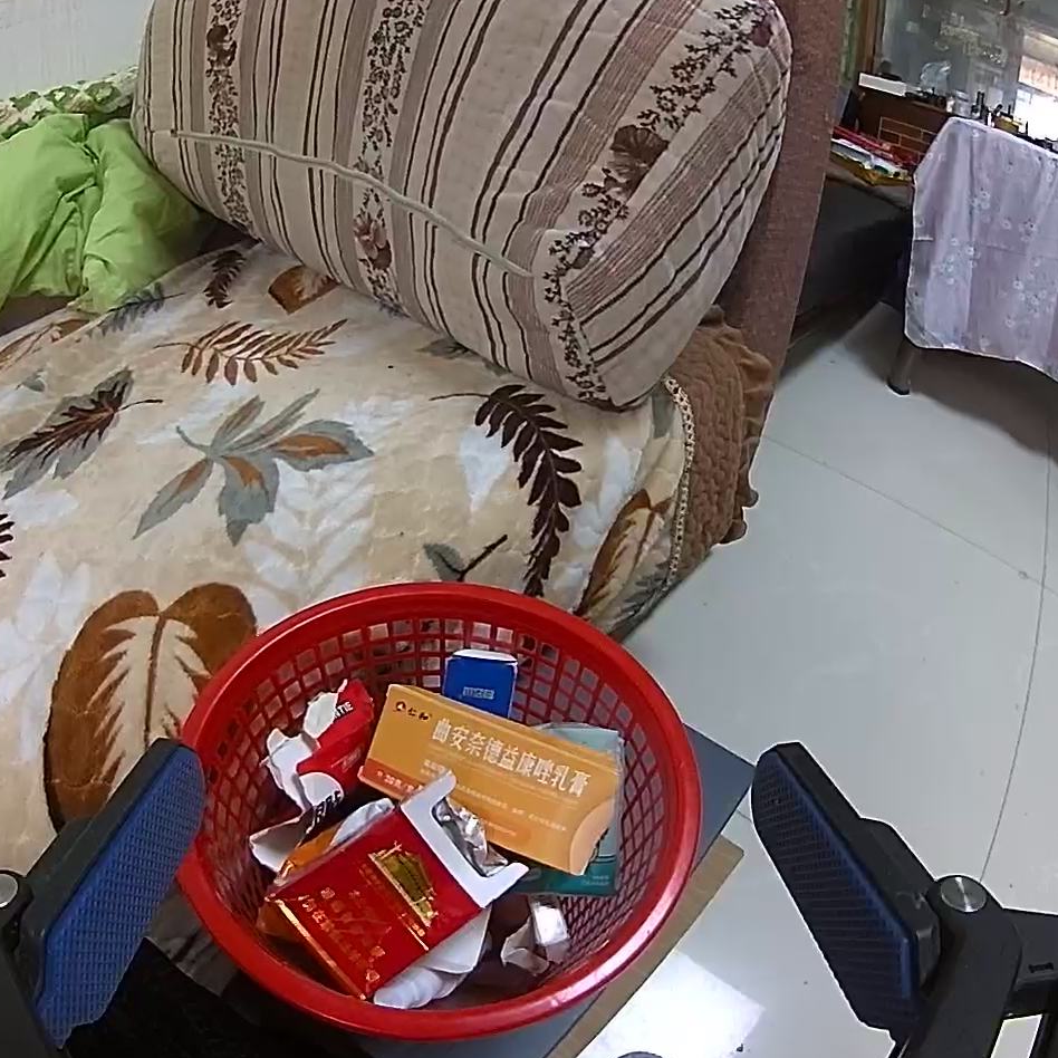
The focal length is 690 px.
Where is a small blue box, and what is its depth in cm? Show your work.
Location: (481, 676)
Opposite edges: (442, 672), (514, 686)
Size in the image = √((514 − 442)² + (686 − 672)²) = 73 px
True size ≈ 3.5 cm
Depth = focal length × true size / size in the image = 690 × 3.5 / 73 = 33.1 cm
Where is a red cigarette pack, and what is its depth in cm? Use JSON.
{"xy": [381, 905], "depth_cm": 23.1}
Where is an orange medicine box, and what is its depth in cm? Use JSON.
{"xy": [492, 771], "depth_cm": 26.6}
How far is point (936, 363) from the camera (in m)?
1.71
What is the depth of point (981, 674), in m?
0.83
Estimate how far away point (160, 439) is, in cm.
44.7
